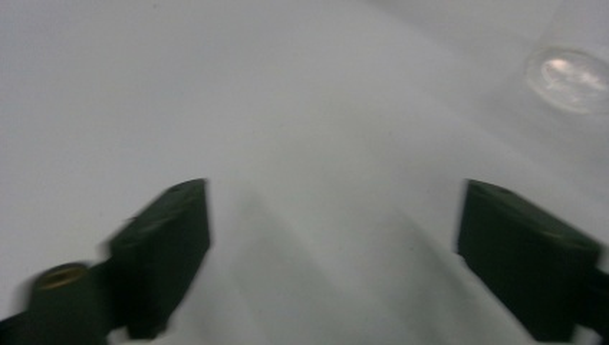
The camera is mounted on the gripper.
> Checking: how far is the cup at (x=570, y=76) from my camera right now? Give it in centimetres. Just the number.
15.6
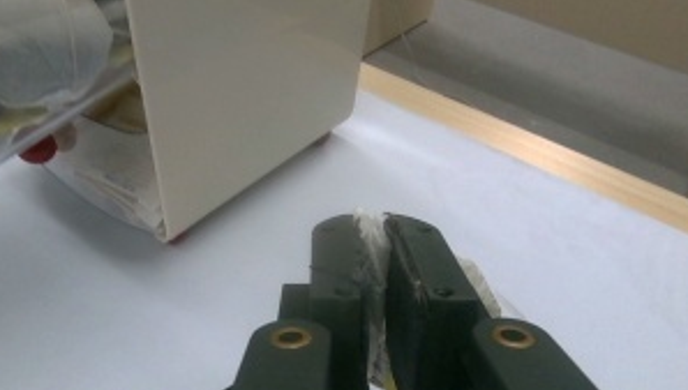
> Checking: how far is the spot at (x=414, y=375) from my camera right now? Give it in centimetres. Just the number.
7.7
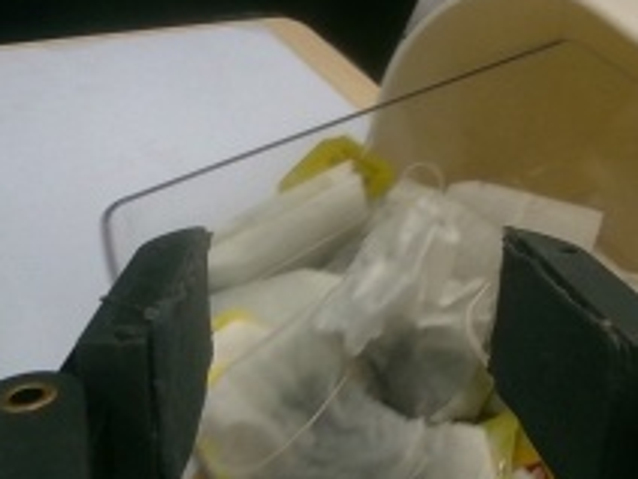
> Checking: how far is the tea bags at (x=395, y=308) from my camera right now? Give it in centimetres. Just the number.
14.4
